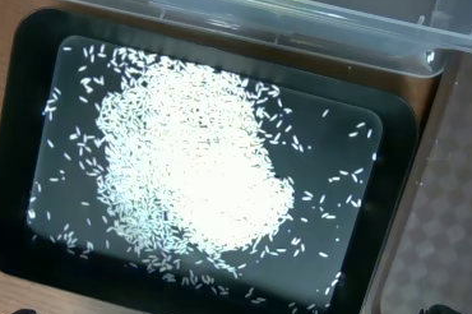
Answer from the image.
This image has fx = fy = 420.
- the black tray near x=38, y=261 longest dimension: 28.3 centimetres.
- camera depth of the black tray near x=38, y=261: 32.5 centimetres.
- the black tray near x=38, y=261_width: 19.8 centimetres.
